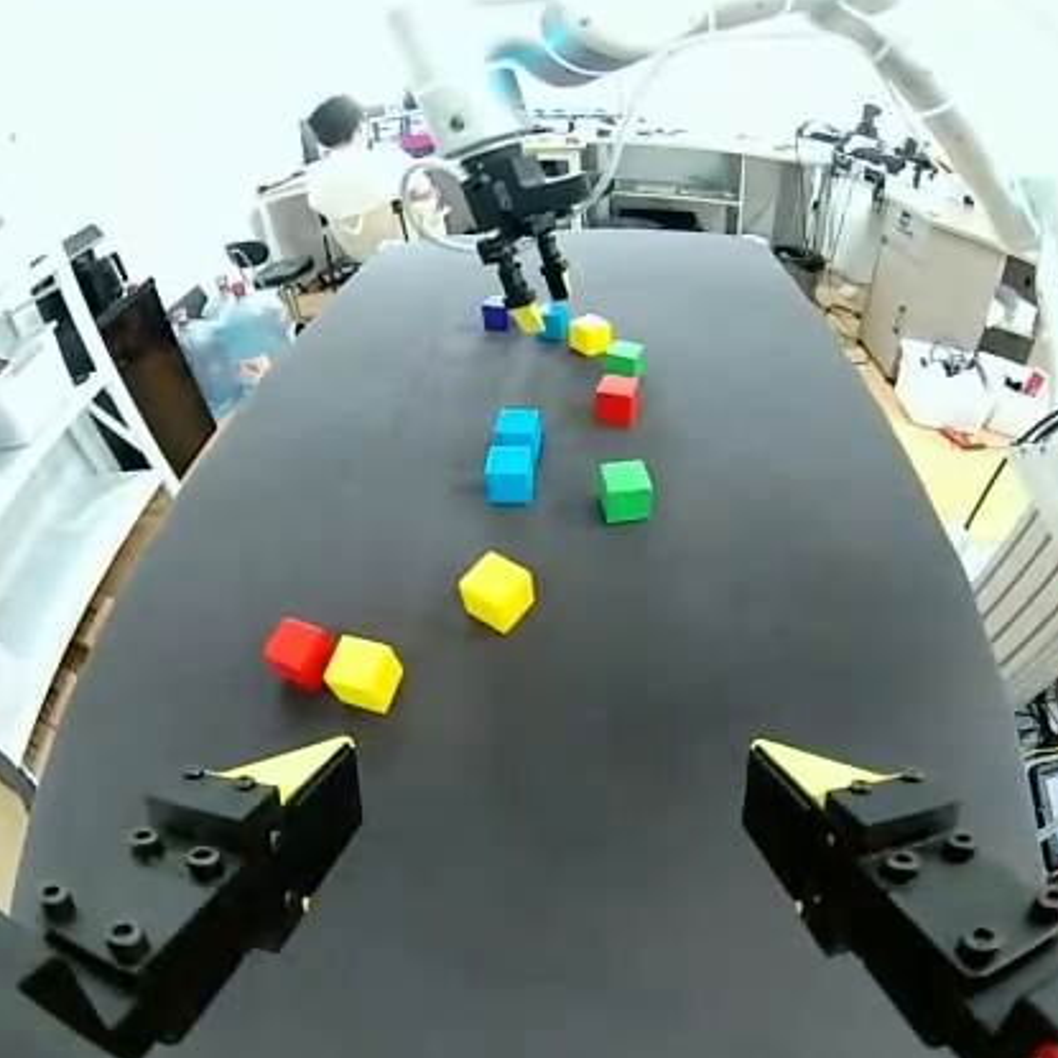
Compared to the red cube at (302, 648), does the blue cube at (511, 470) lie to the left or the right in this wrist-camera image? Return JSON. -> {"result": "right"}
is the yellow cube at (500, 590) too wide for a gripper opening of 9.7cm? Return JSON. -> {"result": false}
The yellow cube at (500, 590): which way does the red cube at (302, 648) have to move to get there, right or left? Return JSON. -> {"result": "right"}
